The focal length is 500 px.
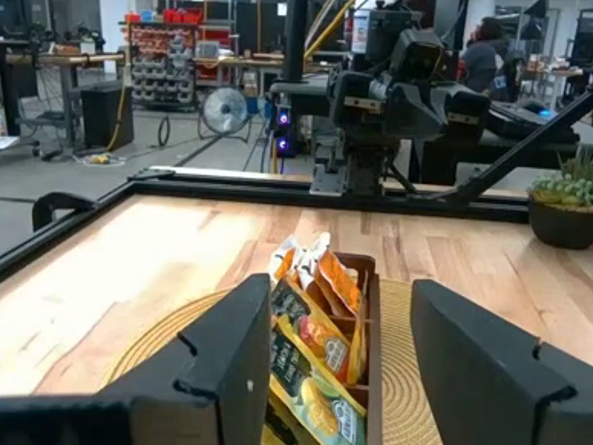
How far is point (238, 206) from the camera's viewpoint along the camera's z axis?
2.442 ft

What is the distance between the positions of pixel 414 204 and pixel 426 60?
252 millimetres

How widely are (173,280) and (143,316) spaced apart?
73 mm

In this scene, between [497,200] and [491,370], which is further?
[497,200]

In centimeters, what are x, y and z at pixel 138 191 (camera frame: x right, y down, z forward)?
(-24.6, -4.9, 77.6)

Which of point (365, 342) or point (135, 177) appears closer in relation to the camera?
point (365, 342)

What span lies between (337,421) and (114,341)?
0.751 ft

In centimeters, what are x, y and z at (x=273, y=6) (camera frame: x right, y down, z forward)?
(-21.4, -199.9, 455.9)

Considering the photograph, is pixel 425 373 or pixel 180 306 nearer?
pixel 425 373

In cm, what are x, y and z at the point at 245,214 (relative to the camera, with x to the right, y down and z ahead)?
(-7.2, -1.2, 71.2)

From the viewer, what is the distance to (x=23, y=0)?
3673 mm

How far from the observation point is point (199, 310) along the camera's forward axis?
18.58 inches

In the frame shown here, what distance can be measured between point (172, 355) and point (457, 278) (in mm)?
528

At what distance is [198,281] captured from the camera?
0.532 m

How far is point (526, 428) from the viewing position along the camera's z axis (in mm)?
63

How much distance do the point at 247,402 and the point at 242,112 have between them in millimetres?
4229

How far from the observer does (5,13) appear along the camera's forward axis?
3.595 m

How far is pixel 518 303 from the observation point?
513mm

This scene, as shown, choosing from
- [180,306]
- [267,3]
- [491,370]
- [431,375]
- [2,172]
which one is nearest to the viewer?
[491,370]

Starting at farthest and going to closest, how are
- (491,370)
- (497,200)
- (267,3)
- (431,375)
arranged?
1. (267,3)
2. (497,200)
3. (431,375)
4. (491,370)

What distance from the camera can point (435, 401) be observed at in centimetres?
9.2

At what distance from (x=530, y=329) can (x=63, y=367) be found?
1.369 ft

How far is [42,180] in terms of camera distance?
320.5cm
